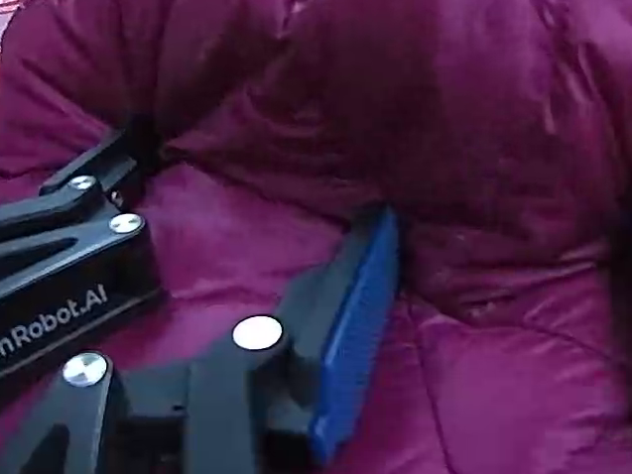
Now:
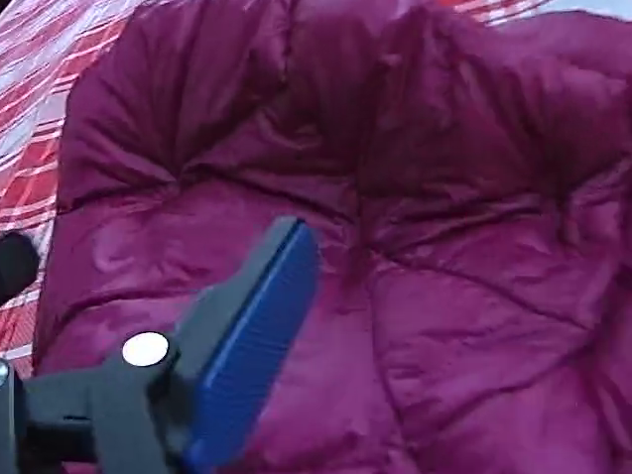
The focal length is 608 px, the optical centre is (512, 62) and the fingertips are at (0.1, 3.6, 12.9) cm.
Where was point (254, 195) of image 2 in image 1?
[236, 192]
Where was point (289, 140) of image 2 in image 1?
[282, 124]
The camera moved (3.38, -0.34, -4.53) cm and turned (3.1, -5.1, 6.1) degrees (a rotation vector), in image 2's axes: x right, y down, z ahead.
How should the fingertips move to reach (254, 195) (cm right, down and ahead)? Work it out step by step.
In image 1: (236, 192)
Lens distortion: too large to triangulate
Estimated depth: about 18.9 cm
Right of the camera: about -8.7 cm
Down from the camera: about 4.5 cm
From the fingertips = (right, down, depth) - fingertips = (-8.7, 4.5, 18.9) - (0.1, 3.6, 12.9) = (-8.8, 0.9, 6.0) cm
Would closing now pinch that exact spot? no
